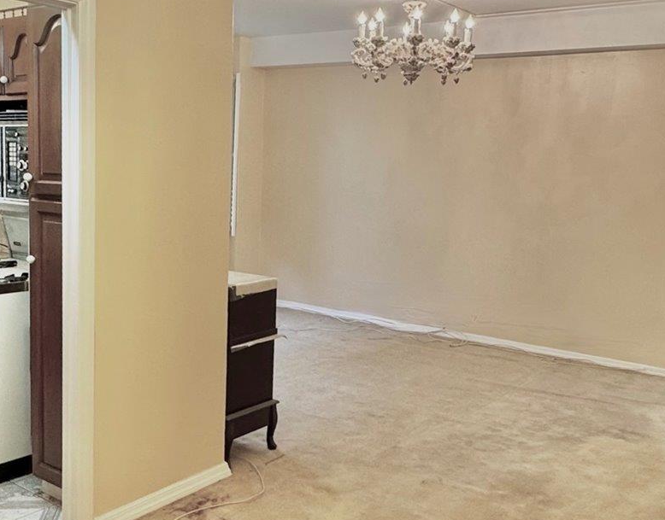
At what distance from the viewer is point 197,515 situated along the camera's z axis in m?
3.22

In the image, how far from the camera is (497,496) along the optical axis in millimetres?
3522

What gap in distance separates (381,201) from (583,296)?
7.12ft

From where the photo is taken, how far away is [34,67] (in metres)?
3.29

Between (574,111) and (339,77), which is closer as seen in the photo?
(574,111)

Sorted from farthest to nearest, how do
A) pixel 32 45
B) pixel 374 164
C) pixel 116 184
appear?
pixel 374 164 → pixel 32 45 → pixel 116 184

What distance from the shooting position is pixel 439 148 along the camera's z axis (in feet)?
22.1

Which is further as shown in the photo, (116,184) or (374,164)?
(374,164)

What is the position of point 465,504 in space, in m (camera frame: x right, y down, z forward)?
(0.63, 1.14, 3.44)

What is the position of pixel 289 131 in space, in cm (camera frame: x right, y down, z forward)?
(-45, -141, 778)

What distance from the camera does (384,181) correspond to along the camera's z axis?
7.10 metres

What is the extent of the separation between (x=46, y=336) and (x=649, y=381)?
4.34 metres

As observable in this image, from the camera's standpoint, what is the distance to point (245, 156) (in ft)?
25.9

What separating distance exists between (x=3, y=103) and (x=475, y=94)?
401cm

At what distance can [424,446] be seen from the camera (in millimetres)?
4142

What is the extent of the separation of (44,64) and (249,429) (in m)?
2.07

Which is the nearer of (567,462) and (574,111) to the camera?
(567,462)

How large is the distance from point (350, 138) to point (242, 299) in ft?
12.8

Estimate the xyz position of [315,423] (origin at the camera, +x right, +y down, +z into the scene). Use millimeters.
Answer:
(-90, 987, 4460)

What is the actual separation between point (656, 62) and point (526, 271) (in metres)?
1.99

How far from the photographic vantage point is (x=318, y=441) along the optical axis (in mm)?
4164

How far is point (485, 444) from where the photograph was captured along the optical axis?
4.19 metres

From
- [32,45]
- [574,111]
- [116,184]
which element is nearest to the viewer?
[116,184]
